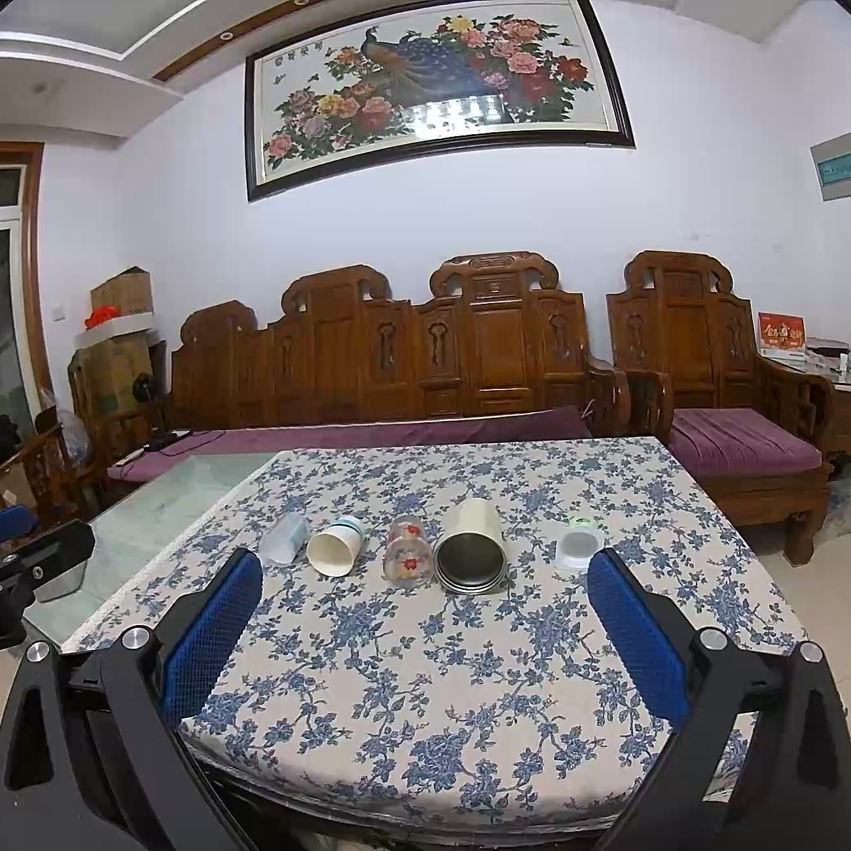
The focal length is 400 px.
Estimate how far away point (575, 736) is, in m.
0.27
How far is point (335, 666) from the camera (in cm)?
38.7
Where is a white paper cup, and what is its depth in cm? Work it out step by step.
Pixel: (334, 548)
Opposite edges: (322, 574), (347, 515)
Span in the image = √((347 − 322)² + (574 − 515)²) = 64 px
Real span ≈ 9.5 cm
Depth = focal length × real span / span in the image = 400 × 9.5 / 64 = 59.4 cm
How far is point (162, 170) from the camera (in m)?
1.65
